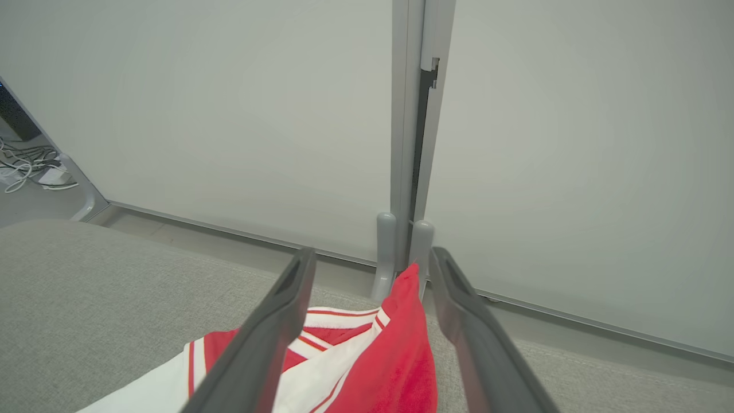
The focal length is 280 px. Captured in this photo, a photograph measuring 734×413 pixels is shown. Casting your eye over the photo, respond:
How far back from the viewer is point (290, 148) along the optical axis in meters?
0.515

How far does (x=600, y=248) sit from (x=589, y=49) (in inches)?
11.41

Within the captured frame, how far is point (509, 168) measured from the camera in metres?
0.395

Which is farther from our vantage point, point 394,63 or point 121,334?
point 394,63

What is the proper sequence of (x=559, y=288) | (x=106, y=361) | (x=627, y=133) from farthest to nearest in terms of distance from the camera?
(x=559, y=288)
(x=627, y=133)
(x=106, y=361)

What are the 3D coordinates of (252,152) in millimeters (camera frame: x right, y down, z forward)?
(-226, -153, 556)

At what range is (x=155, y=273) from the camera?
0.295 metres

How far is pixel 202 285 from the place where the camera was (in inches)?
11.13

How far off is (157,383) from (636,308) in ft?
2.230

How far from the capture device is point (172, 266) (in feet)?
0.998

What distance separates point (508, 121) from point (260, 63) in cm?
36.2

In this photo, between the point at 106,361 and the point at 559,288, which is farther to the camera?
the point at 559,288

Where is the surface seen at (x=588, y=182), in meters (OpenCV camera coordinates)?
(0.290, -0.063, 0.366)

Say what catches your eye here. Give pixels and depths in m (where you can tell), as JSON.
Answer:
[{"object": "grey post", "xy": [410, 144], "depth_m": 0.430}, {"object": "garment", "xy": [395, 356]}]

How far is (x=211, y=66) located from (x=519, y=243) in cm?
58.5

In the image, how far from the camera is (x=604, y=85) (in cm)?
29.2

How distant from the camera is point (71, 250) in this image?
32.5 cm

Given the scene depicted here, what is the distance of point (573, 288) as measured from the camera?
19.66 inches
